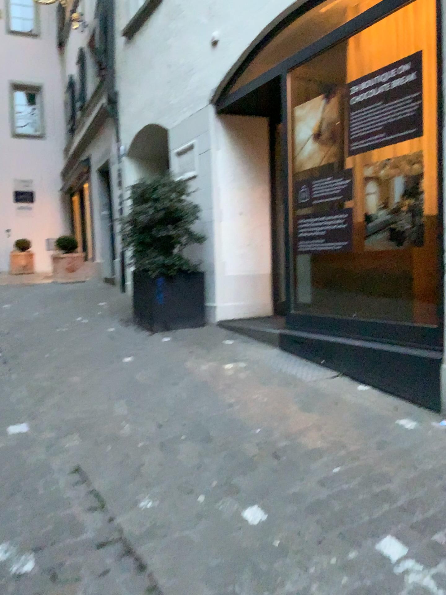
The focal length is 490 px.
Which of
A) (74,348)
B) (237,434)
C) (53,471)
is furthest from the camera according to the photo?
(74,348)

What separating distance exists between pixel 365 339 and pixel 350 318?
0.19m

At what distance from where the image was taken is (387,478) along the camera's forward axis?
7.36 feet

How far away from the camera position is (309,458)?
7.95ft

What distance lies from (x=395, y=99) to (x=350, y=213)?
0.81 metres

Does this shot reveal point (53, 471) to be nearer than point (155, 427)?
Yes

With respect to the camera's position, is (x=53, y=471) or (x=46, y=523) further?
(x=53, y=471)

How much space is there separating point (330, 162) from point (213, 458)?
2451mm

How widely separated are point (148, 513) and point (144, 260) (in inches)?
129

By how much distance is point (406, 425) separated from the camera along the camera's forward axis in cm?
276

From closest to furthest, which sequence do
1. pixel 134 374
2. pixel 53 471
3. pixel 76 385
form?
1. pixel 53 471
2. pixel 76 385
3. pixel 134 374

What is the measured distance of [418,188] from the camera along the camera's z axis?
313cm

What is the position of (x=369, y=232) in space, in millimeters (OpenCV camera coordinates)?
(1063, -422, 3555)

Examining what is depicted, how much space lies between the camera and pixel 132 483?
7.30ft

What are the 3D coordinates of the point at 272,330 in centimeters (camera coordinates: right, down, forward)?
(47, 37, 468)

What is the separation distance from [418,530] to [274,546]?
0.58 meters

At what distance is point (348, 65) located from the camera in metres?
3.54

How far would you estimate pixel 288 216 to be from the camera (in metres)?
4.31

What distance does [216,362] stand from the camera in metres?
3.88

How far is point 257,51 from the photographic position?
4453 millimetres

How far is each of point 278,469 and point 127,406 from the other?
3.72ft

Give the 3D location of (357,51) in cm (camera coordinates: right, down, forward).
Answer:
(96, -169, 347)
